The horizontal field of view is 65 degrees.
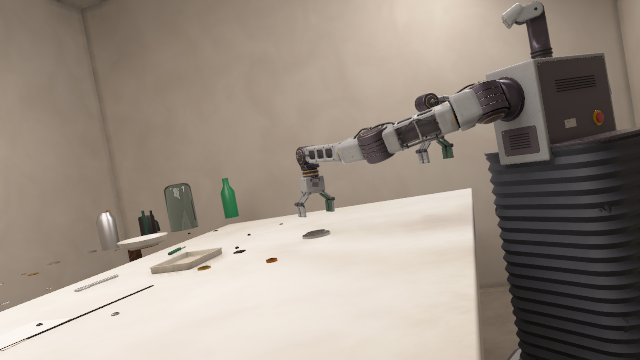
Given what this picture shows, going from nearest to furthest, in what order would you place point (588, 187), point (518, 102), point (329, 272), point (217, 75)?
point (329, 272) → point (588, 187) → point (518, 102) → point (217, 75)

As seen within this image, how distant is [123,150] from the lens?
416.7 cm

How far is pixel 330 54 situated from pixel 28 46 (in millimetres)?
2162

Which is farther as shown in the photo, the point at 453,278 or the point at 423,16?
the point at 423,16

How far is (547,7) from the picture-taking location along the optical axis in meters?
3.178

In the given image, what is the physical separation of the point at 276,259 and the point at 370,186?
2101mm

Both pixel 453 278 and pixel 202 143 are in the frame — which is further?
pixel 202 143

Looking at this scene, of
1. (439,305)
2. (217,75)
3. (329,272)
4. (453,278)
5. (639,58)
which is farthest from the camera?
(217,75)

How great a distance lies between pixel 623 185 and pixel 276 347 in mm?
1074

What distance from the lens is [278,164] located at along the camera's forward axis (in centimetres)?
378.9

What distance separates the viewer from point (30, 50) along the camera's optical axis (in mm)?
3605

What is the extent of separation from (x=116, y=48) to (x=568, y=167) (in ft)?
12.210

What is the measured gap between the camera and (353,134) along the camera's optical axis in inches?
141.93

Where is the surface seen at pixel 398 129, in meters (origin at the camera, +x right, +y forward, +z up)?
(0.244, 1.559, 0.157)

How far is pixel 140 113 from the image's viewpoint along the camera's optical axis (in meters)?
4.089

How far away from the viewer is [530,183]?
1538 mm

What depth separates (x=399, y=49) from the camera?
3.460m

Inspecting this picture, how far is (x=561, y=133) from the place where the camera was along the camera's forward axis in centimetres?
146.8

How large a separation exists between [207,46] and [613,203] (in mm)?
3201

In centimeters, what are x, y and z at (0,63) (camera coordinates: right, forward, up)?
(-213.2, 335.1, 77.7)

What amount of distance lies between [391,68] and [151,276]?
2.349 metres

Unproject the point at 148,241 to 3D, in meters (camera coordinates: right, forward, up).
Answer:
(-0.870, 2.548, -0.312)

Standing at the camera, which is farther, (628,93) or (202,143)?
(202,143)
